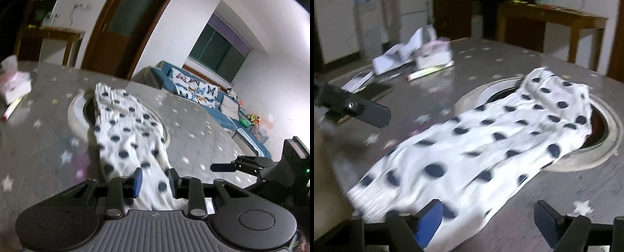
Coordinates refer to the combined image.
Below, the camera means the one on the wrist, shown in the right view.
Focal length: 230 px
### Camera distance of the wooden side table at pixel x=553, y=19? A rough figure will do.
146cm or so.

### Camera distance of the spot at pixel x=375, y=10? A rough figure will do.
304cm or so.

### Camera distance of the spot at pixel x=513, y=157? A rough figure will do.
27cm or so.

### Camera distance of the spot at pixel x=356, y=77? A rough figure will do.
58cm or so.

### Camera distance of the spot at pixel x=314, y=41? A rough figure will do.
273cm or so.

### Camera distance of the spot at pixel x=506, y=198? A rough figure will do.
24cm or so.

